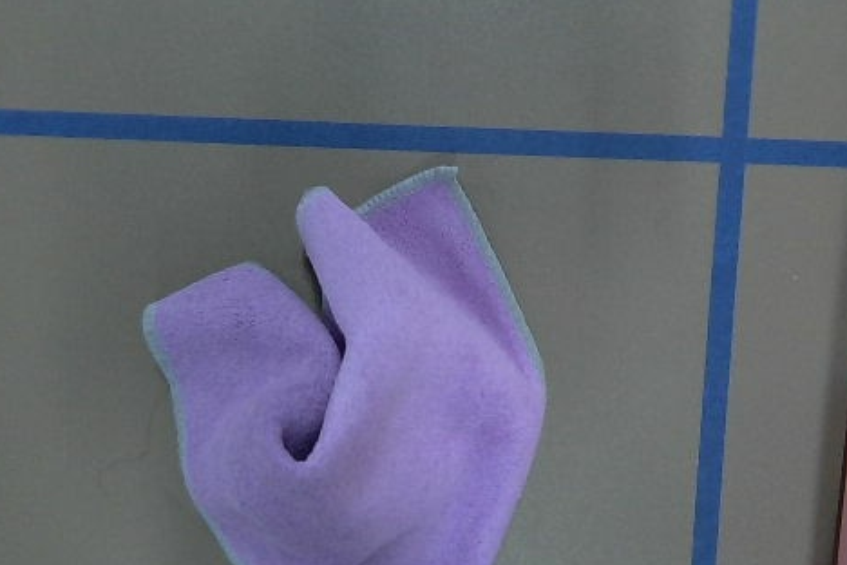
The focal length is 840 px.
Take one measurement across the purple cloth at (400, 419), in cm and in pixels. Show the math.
True size ≈ 14.7 cm
Endpoints: (203, 512), (537, 355)
Apparent size = √((537 − 203)² + (512 − 355)²) = 369 px
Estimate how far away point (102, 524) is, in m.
0.347
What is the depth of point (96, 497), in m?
0.346
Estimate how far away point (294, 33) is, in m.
0.330
